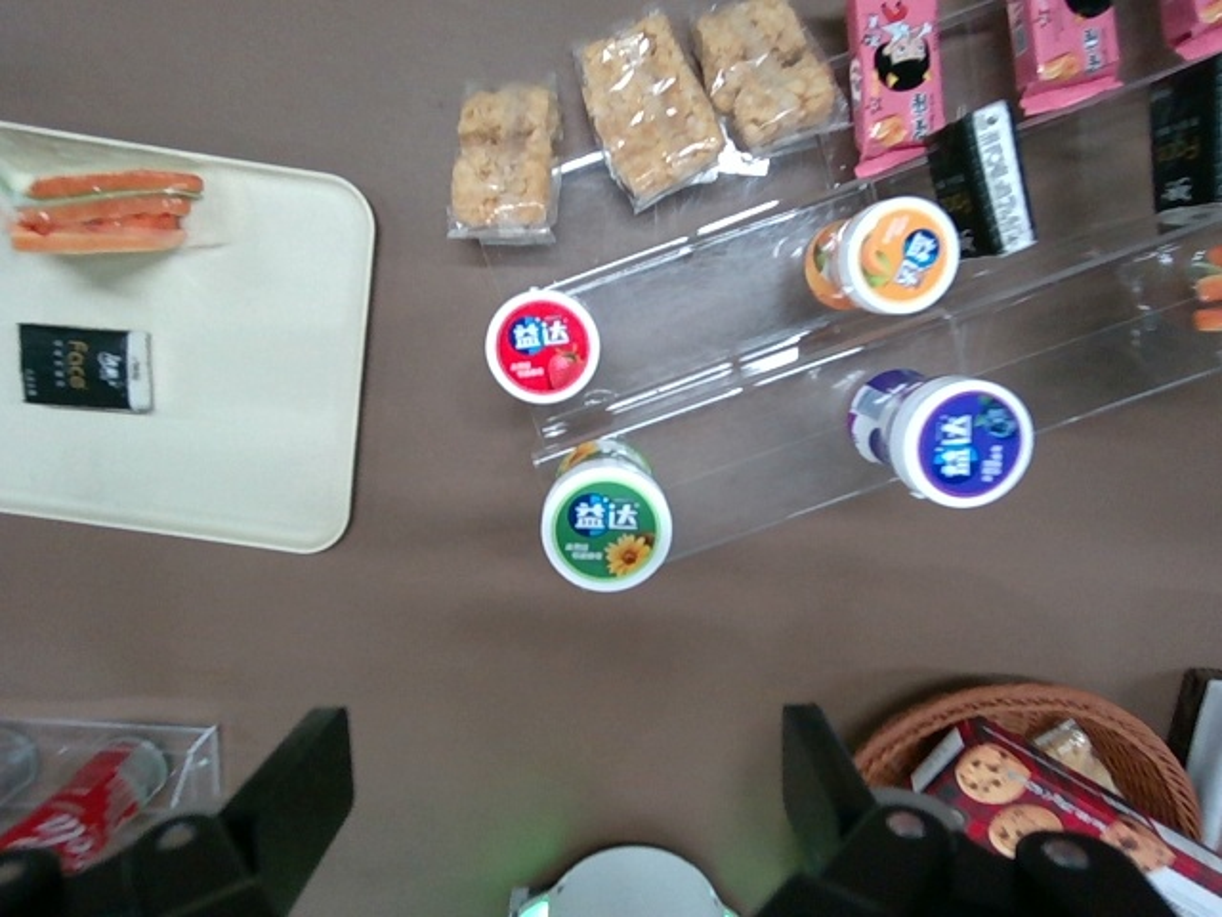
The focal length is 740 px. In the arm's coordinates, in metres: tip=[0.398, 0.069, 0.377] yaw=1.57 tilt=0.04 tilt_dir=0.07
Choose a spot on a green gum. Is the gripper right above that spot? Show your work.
Green gum: pixel (608, 533)
Going straight down, the gripper lands at: (596, 525)
Error right in the image ≈ 0.005 m
Error up in the image ≈ -0.004 m
Image right, in the arm's axes = (cos(yaw), sin(yaw)) = (cos(1.57), sin(1.57)) = (0.001, 1.000)
Image up, in the arm's axes = (-sin(yaw), cos(yaw)) = (-1.000, 0.001)
Move = error right × image right + error up × image up = 0.005 × (0.001, 1.000) + (-0.004) × (-1.000, 0.001) = (0.004, 0.005) m
New position = tip + move = (0.398, 0.069) + (0.004, 0.005) = (0.402, 0.074) m
Distance to move = √(0.004² + 0.005²) = 0.006 m
Lined up (within 0.02 m)? 0.006 < 0.02, so yes
